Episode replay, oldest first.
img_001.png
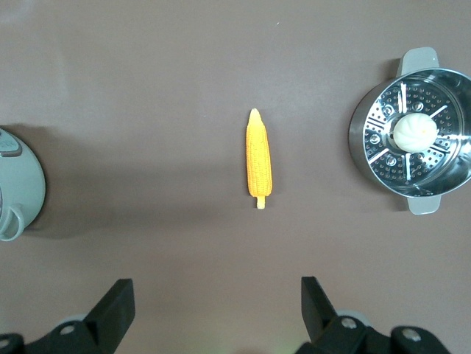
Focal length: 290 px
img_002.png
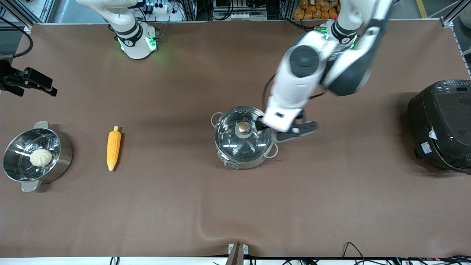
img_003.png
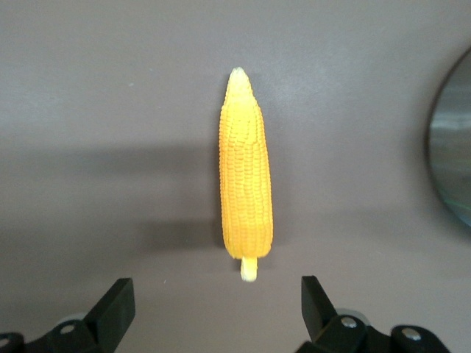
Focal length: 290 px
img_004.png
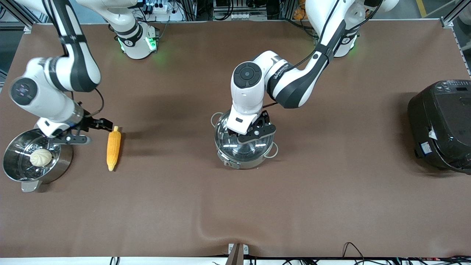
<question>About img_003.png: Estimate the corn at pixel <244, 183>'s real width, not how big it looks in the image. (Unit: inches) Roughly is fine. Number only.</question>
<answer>2</answer>
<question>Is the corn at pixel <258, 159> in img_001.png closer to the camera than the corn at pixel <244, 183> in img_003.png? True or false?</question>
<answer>False.</answer>
